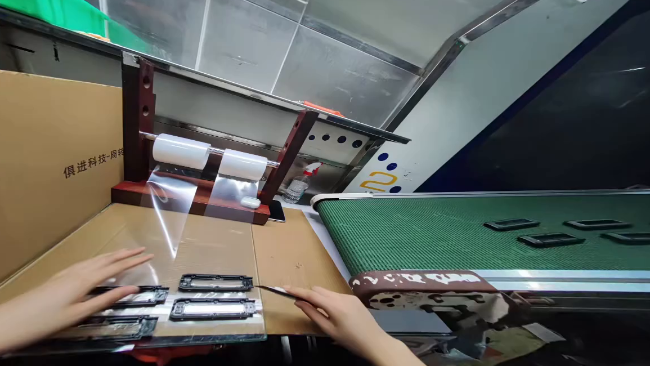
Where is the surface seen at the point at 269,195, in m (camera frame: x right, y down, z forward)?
(-0.152, 0.046, 0.477)

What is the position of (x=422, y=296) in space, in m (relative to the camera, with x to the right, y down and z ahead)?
(0.147, 0.242, 0.344)

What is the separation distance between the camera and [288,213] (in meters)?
0.615

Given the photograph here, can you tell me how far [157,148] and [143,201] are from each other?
0.533ft

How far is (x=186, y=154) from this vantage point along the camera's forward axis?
330mm

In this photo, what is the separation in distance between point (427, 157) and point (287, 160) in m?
0.690

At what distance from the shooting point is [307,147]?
697mm

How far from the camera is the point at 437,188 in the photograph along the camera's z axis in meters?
1.101

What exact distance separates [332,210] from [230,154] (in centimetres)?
37.9

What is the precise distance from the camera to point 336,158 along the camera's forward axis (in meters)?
0.768

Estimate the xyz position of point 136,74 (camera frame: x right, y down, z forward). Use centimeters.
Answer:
(-32.4, -26.2, 22.7)

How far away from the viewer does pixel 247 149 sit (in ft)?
2.289

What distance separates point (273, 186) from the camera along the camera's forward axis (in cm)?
46.4

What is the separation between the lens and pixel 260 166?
1.378 feet

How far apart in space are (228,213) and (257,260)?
0.161m

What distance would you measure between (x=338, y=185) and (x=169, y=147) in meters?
0.658

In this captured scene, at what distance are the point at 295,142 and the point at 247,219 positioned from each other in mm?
280

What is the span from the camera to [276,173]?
45.3 cm
